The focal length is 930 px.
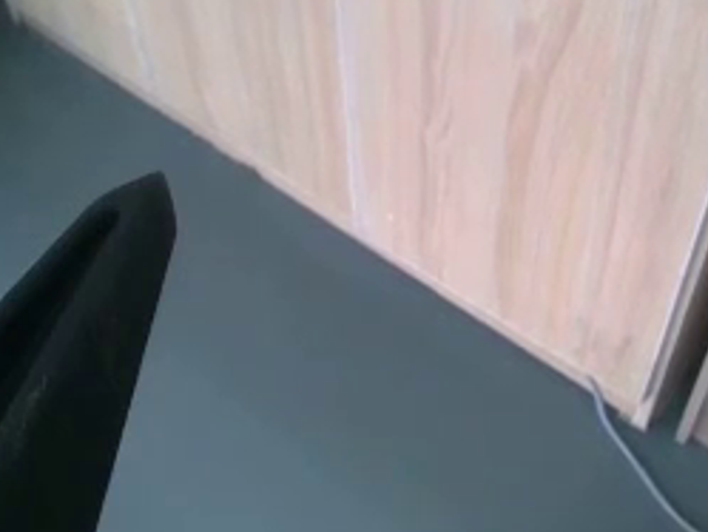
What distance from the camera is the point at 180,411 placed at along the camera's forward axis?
3.600ft

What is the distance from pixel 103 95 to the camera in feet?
4.476

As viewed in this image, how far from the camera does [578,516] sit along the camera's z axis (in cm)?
99.7

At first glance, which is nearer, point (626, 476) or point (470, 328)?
point (626, 476)

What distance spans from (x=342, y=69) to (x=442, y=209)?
0.182 meters

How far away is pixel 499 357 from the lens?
3.627 feet

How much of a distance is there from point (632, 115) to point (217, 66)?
55.6cm

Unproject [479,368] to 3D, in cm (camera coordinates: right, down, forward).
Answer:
(14.9, 12.1, 110.0)

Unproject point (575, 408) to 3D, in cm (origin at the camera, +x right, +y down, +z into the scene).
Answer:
(25.6, 16.4, 106.4)

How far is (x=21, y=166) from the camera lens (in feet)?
4.263

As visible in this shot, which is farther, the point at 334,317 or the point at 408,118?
the point at 334,317

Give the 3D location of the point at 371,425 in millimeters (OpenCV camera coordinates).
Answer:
(21, 181, 1071)

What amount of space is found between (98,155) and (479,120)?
627 mm

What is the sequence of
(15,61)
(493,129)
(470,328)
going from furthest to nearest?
(15,61) → (470,328) → (493,129)

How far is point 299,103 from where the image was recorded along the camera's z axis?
41.83 inches

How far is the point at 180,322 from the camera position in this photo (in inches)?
45.65

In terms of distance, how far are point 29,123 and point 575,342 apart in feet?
2.696

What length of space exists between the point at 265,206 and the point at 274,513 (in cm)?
41.4

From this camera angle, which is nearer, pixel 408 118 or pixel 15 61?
pixel 408 118

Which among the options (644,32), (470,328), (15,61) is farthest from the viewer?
(15,61)

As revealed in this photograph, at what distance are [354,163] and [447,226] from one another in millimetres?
132

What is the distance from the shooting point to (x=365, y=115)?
0.994 metres

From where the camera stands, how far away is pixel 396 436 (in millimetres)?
1060
